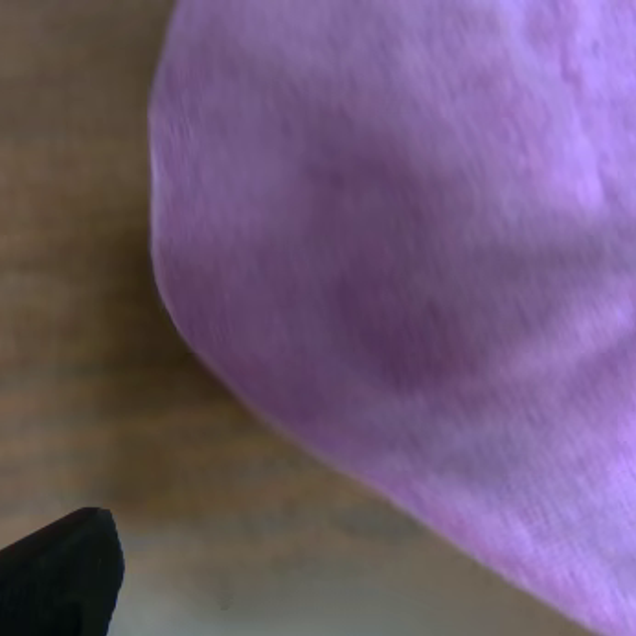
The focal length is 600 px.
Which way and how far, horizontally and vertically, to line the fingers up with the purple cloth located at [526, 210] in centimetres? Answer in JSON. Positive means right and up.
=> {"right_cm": 4.4, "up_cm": 2.4}
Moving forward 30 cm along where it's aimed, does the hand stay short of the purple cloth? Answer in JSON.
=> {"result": false}
